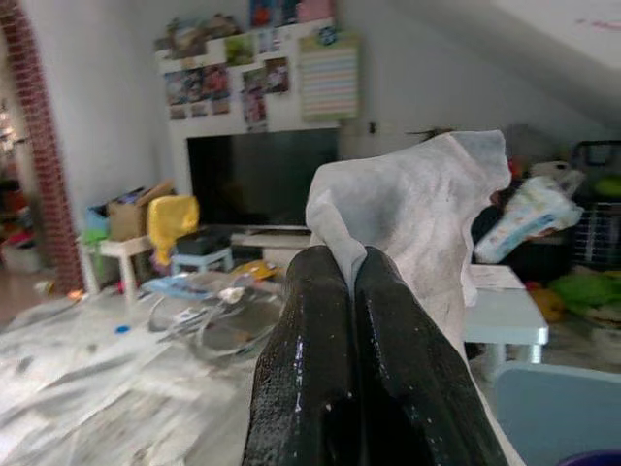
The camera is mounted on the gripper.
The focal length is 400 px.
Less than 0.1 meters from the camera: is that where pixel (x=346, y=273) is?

yes

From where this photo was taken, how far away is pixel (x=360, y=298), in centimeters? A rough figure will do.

7 centimeters

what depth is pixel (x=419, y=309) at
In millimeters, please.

69 millimeters

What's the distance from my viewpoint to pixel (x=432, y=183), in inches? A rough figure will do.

5 inches

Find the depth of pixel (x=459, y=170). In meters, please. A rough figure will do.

0.13 meters

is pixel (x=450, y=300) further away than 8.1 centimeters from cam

yes

